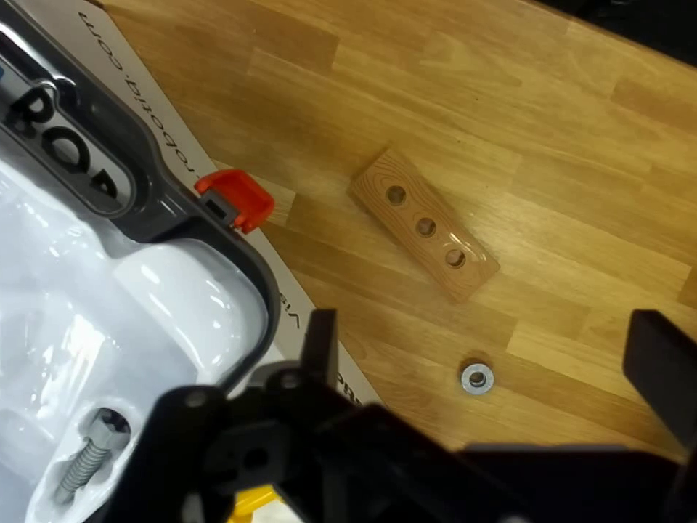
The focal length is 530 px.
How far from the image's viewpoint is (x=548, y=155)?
1.176ft

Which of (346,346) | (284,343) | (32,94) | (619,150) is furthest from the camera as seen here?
(346,346)

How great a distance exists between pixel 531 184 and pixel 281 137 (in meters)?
0.178

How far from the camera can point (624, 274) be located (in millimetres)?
369

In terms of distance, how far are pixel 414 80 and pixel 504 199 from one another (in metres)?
0.102

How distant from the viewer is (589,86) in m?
0.347

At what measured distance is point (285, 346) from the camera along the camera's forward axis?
12.01 inches

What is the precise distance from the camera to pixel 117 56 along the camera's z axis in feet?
1.178

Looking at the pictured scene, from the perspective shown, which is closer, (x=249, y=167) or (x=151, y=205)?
(x=151, y=205)

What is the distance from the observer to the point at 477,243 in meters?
0.370

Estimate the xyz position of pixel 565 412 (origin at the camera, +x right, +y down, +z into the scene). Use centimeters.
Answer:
(16.4, 11.4, 39.2)

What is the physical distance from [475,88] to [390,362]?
20.6cm

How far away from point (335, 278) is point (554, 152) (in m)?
0.178

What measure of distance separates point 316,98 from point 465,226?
13.7 cm

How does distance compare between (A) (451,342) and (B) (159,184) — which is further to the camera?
(A) (451,342)

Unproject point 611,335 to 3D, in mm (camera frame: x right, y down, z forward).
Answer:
(193, 54, 378)

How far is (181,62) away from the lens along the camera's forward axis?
38.0 cm

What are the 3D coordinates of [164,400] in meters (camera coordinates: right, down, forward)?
(-0.037, 0.028, 0.110)

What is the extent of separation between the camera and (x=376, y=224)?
0.381 m

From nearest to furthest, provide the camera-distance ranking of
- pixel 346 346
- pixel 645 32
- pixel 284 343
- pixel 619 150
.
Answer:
pixel 284 343
pixel 619 150
pixel 346 346
pixel 645 32

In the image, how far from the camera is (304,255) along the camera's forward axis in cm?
39.2

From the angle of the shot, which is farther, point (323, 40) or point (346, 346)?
point (346, 346)

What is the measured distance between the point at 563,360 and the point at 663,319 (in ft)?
0.861
